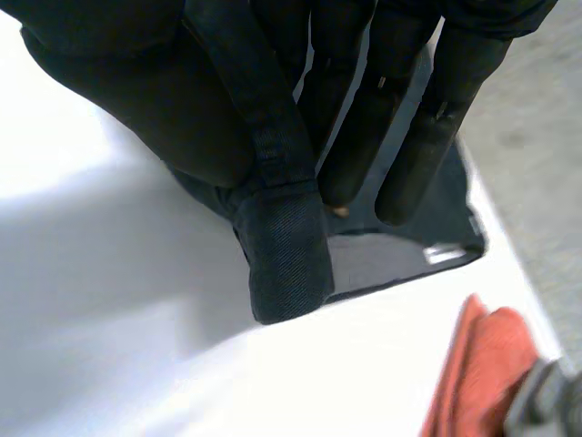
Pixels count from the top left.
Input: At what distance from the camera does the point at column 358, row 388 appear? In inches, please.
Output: 9.4
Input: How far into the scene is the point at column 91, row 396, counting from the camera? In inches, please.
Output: 5.5
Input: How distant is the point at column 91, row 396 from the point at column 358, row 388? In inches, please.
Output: 6.5
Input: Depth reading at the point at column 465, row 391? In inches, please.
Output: 10.6
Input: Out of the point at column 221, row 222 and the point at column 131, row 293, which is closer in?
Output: point at column 131, row 293
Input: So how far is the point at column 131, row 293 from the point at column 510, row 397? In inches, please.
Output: 11.3
